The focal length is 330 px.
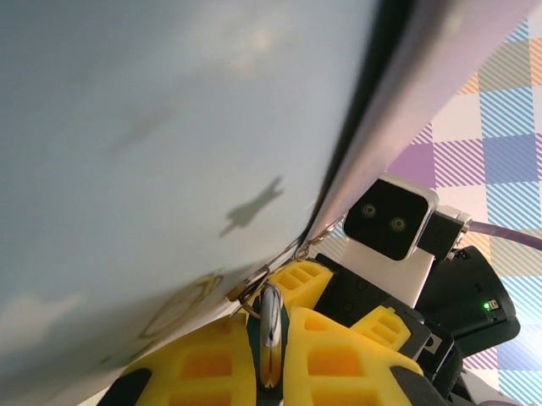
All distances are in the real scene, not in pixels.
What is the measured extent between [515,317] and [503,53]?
23.64 inches

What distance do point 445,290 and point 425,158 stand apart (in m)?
0.475

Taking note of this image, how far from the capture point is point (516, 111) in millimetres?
614

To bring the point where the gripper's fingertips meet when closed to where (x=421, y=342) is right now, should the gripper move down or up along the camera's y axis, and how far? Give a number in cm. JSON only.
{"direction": "down", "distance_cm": 2.7}

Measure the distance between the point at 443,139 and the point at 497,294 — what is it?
0.495m

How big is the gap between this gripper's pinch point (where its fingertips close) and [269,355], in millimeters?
24

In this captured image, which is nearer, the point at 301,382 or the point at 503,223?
the point at 301,382

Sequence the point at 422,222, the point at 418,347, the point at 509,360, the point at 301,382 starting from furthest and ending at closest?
1. the point at 509,360
2. the point at 422,222
3. the point at 418,347
4. the point at 301,382

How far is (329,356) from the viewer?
7.0cm

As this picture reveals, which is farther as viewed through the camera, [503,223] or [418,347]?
[503,223]

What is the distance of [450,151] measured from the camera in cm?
63.8

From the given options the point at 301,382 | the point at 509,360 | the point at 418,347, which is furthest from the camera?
the point at 509,360

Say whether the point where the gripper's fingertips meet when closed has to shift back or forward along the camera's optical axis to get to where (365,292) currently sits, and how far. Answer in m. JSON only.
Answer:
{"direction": "forward", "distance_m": 0.090}

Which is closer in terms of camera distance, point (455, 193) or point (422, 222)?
point (422, 222)

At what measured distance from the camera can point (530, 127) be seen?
609 mm

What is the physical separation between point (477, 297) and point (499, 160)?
0.513 metres

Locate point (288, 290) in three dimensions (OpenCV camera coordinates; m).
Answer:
(0.010, 0.040, 0.154)

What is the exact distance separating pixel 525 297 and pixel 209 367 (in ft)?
2.431

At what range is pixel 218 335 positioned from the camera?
0.075 metres

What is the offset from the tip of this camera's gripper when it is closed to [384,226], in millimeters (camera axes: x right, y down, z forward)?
(66, -23, 95)

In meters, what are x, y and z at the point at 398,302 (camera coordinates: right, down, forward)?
(0.071, 0.053, 0.179)

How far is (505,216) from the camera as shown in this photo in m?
0.617

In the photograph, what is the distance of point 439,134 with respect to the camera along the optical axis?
2.106 feet

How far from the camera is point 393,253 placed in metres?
0.186

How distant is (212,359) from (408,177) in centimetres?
65.9

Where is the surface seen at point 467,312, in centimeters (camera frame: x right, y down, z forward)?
(13.9, 7.5, 22.7)

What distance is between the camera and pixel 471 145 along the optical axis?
630mm
